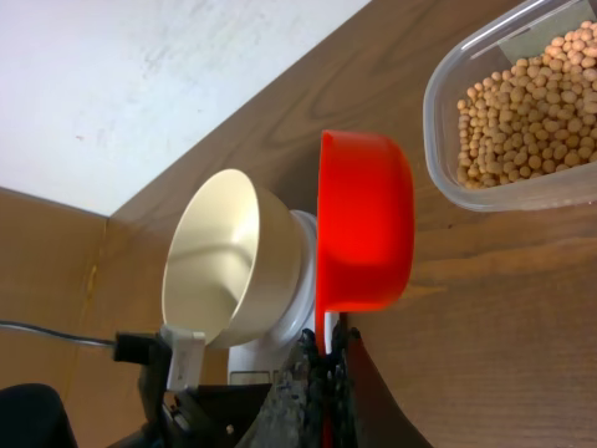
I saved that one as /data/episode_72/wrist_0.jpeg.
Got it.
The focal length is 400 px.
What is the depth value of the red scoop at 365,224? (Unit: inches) 4
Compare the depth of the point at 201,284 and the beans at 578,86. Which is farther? point at 201,284
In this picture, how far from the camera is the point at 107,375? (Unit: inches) 30
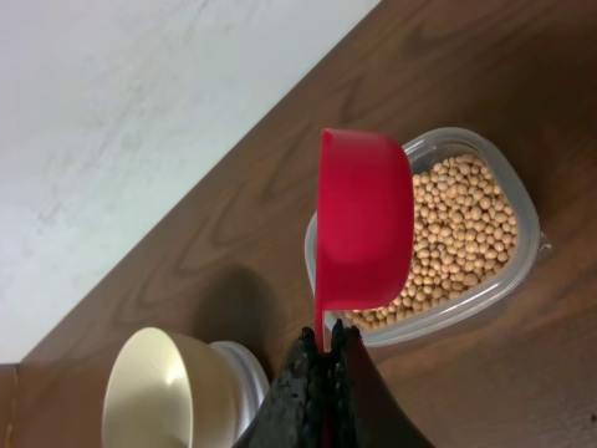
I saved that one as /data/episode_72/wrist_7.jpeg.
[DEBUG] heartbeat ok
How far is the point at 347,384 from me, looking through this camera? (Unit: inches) 3
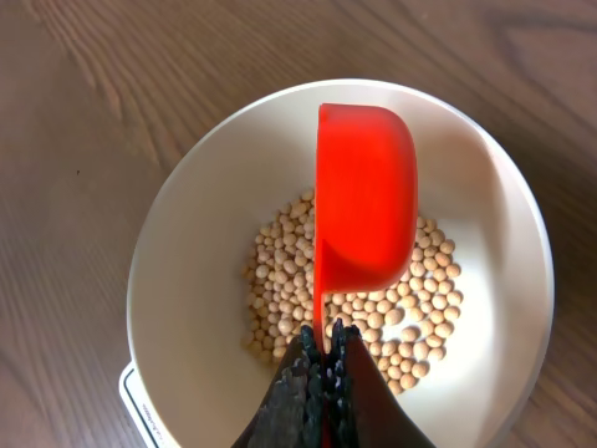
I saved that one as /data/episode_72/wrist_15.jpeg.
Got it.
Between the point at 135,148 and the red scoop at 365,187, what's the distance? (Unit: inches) 12
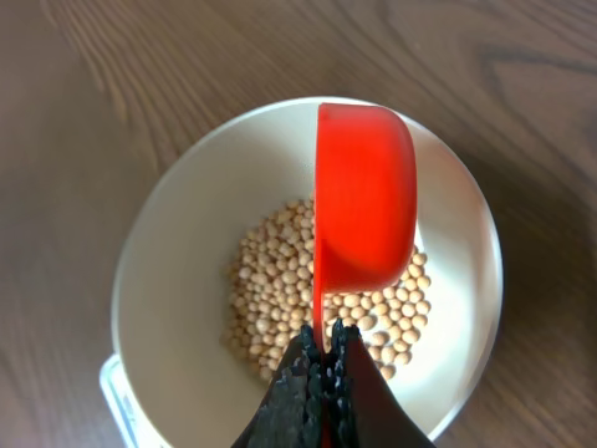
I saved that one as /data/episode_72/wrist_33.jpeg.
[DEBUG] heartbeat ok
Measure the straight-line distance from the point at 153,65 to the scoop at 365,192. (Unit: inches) 15
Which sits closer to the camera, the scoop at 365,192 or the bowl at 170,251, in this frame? scoop
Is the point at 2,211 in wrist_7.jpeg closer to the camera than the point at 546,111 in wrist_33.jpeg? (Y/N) N
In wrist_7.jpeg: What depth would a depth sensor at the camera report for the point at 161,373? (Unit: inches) 18
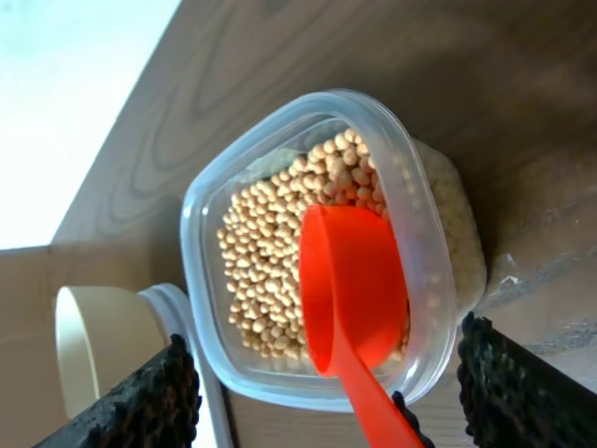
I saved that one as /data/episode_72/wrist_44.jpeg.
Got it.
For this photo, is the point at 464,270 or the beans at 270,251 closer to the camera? point at 464,270
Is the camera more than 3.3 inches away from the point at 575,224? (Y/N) Y
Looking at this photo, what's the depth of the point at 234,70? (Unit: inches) 12
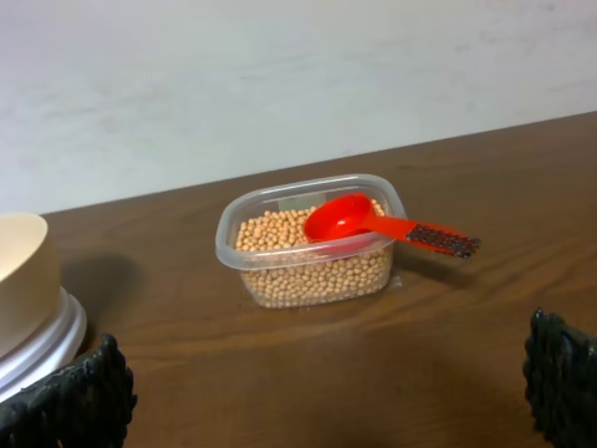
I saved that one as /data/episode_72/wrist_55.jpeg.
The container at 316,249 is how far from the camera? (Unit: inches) 12
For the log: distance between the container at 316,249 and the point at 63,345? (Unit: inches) 9
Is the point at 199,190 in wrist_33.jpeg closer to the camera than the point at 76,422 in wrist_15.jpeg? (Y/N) Y
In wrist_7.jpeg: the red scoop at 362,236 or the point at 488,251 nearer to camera red scoop at 362,236
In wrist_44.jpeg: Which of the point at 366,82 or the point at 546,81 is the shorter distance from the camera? point at 546,81
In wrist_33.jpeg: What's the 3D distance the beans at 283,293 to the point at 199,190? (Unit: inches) 3
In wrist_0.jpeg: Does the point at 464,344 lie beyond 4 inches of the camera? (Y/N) Y
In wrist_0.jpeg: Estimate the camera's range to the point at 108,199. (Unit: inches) 39
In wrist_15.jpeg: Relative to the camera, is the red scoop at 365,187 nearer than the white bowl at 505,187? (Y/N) Y
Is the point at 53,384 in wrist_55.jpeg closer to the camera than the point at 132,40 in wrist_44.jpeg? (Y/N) Y
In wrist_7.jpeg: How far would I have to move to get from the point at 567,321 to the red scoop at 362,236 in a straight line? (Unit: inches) 9
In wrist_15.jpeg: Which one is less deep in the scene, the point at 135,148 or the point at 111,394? point at 111,394
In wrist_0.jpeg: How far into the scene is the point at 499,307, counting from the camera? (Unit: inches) 10
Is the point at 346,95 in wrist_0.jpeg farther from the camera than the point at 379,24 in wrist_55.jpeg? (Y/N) N
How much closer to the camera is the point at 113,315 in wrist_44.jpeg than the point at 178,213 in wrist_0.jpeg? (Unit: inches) 15
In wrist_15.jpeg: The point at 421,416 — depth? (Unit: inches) 7
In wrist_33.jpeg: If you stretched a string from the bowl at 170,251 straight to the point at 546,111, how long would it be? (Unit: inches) 10
